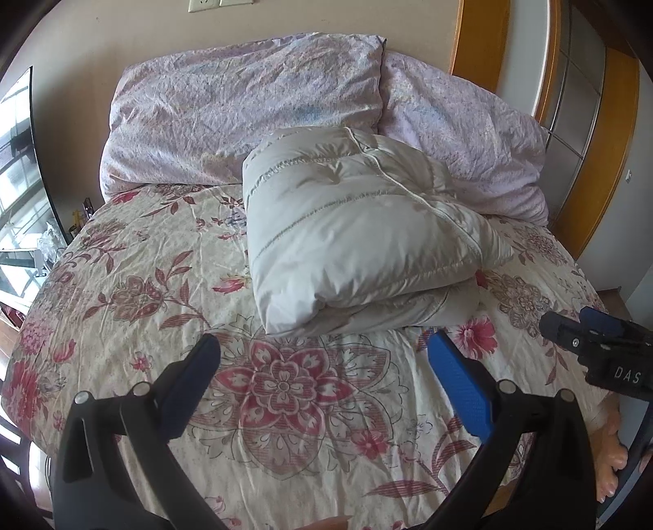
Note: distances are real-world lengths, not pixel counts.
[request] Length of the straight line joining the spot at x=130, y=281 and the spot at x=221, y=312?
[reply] approx 145mm
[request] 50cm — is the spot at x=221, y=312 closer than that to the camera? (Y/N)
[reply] Y
